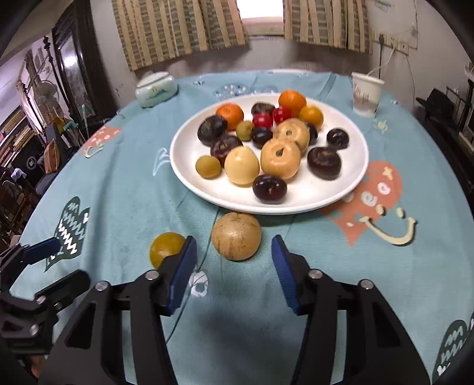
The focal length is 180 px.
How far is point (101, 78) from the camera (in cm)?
98.9
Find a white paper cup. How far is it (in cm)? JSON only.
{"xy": [366, 87], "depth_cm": 22.7}
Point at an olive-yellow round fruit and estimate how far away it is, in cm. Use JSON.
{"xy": [240, 166], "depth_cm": 18.0}
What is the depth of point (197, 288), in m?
0.138
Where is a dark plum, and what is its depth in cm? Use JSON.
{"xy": [323, 159], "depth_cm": 17.6}
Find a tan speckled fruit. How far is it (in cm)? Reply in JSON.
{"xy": [236, 235], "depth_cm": 13.4}
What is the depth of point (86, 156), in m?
0.338
